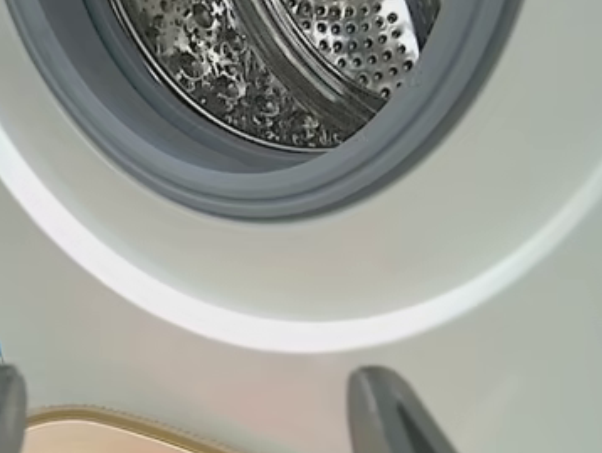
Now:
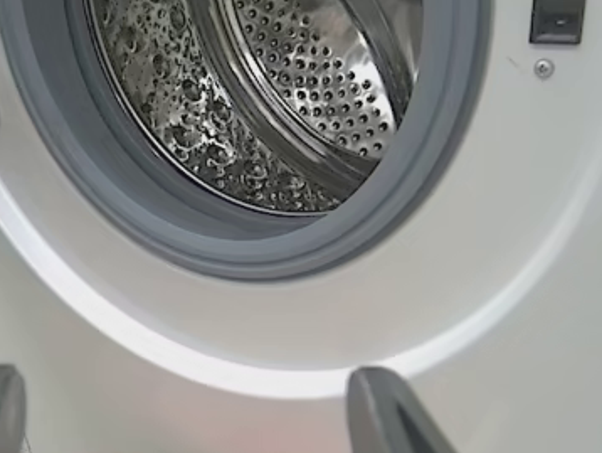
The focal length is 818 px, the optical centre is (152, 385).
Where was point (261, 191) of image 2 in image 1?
[272, 129]
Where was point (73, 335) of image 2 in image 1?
[57, 273]
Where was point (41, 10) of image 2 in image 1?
out of view
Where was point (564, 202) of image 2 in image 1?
out of view
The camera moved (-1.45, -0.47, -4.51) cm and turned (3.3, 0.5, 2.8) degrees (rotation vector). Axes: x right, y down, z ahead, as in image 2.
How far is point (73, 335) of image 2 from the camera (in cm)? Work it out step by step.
Match in image 1: (57, 273)
Lens distortion: small
With the camera's turn undone = (57, 273) rotated by (-3.3, -0.5, -2.8) degrees = (46, 325)
Shift in x = 46 - 73 = -27 px
Pixels from centre = 46 - 152 = -106 px
Depth = (focal length × move right - pixels from centre × move ahead) / shift = (818 × (-1.45) - (-106) × (-4.51)) / (-27) = (-1186.1 - 478.06) / (-27) = -1664.16 / (-27) = 61.6 cm
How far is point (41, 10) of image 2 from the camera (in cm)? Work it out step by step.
Match in image 1: out of view, so can't triangulate
Depth ≈ 53.8 cm
